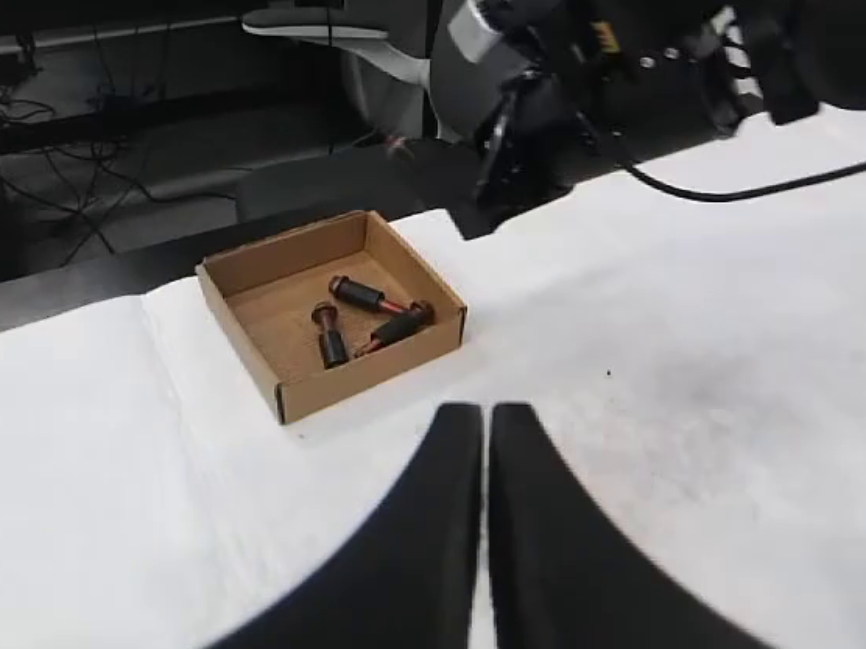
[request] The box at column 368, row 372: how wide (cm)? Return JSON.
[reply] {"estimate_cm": 15.9}
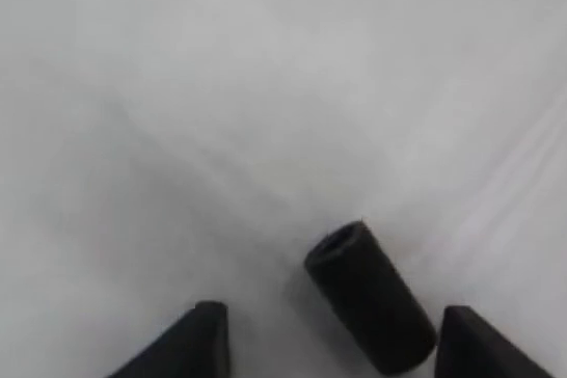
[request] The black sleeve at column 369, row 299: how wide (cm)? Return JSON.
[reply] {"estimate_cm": 1.6}
